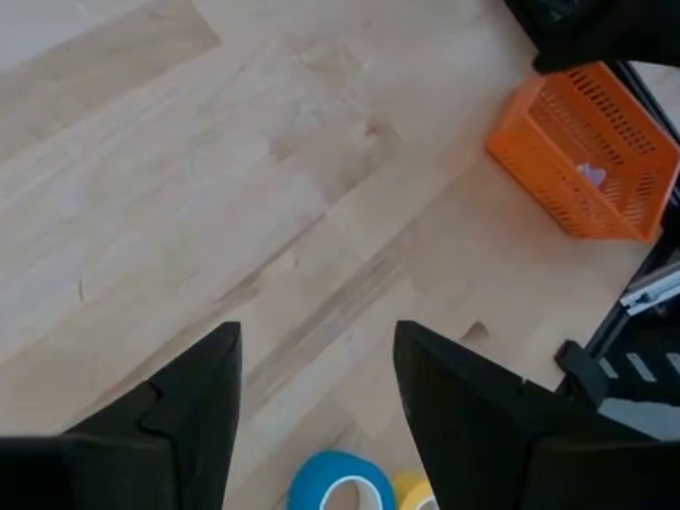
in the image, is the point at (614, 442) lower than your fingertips yes
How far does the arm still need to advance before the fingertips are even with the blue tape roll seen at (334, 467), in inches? 4.9 inches
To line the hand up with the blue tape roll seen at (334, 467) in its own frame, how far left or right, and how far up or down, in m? 0.027 meters to the right and 0.160 meters down
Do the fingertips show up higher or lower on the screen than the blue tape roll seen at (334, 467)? higher
